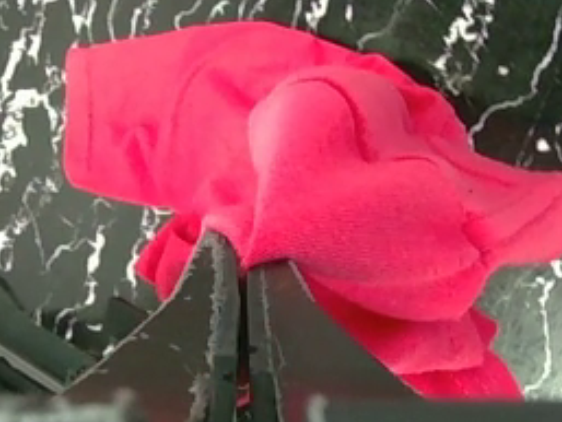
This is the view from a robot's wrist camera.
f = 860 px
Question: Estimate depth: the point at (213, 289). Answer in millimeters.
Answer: Approx. 112 mm

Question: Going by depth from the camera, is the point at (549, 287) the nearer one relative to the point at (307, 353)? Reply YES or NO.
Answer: NO

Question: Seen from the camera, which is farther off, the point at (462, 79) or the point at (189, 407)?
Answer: The point at (462, 79)

